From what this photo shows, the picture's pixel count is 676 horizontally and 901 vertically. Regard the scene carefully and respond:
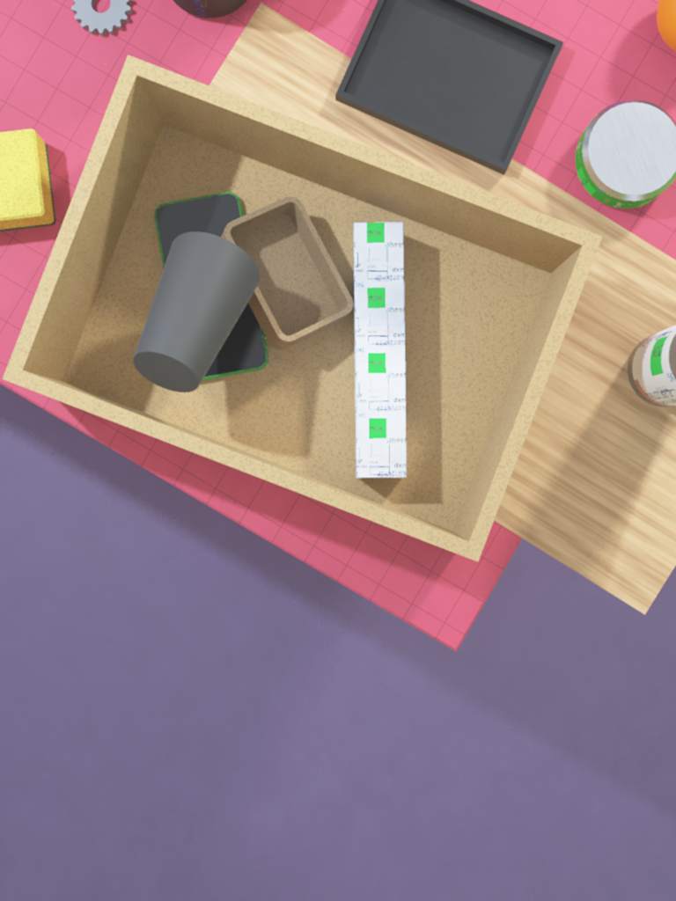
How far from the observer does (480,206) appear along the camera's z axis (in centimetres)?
78.1

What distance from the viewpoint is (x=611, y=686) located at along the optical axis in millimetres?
1643

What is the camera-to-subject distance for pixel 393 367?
852 mm

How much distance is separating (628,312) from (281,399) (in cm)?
30.8

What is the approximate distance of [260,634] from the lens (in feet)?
5.394

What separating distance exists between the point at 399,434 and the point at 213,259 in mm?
204

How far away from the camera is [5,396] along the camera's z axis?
164.8cm

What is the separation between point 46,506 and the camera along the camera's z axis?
164.7 centimetres

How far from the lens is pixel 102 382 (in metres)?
0.897

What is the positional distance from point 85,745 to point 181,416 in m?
0.932

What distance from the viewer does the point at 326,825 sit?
164.1 cm

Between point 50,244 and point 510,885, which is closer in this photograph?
point 50,244

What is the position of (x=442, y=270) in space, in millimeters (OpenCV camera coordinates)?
(90, -155, 898)

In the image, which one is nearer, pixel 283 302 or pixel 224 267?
pixel 224 267

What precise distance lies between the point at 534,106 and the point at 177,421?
0.405 meters

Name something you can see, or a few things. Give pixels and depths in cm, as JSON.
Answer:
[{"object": "tray", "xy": [290, 273], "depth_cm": 88.6}, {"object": "box", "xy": [379, 350], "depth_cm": 85.3}]

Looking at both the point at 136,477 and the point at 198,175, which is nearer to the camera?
the point at 198,175

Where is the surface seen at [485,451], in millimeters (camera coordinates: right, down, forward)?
(124, 1, 878)
